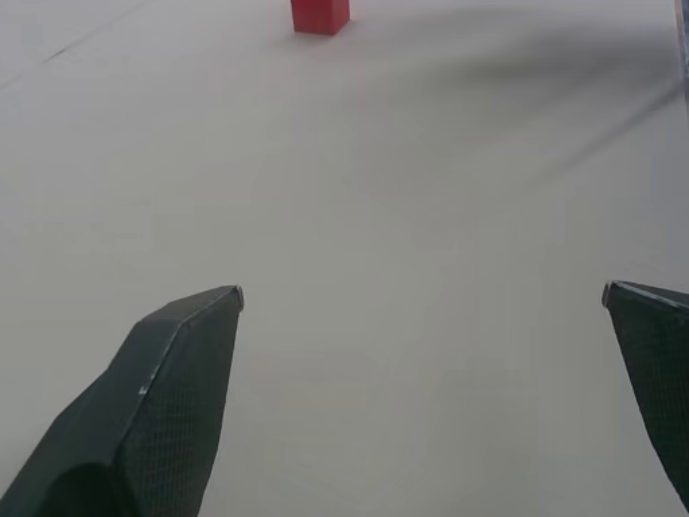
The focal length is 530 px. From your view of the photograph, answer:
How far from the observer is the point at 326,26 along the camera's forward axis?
1.148 ft

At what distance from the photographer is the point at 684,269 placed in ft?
0.616

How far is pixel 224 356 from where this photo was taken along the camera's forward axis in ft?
0.299

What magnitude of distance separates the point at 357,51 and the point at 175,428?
307 millimetres

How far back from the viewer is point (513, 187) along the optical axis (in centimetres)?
23.0

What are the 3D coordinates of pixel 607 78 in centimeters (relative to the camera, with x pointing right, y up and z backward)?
(15.1, 10.3, -29.7)

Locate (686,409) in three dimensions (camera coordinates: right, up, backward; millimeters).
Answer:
(49, -22, -73)

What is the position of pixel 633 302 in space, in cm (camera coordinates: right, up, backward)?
(5.0, -0.8, -8.9)

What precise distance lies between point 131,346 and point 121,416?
13 millimetres

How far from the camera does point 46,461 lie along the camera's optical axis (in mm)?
57

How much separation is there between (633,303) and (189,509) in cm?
7.8

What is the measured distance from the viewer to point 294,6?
35.0cm

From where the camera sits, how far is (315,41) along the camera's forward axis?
34.9cm

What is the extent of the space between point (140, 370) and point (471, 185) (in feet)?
0.629

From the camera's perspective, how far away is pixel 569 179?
23.2 centimetres

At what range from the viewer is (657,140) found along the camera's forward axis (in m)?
0.252

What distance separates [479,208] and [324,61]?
0.531 ft
